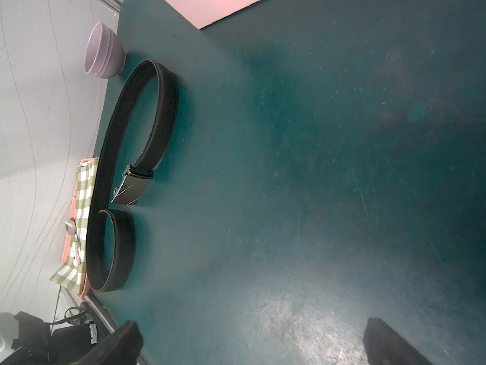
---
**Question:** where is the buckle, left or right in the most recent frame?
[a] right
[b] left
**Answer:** [b]

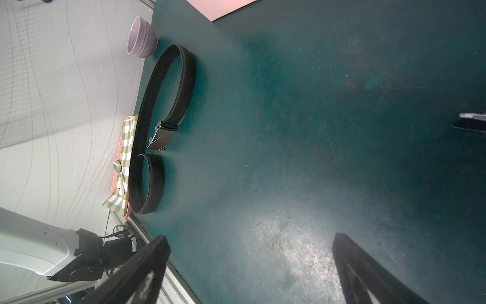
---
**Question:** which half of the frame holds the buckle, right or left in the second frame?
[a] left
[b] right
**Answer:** [a]

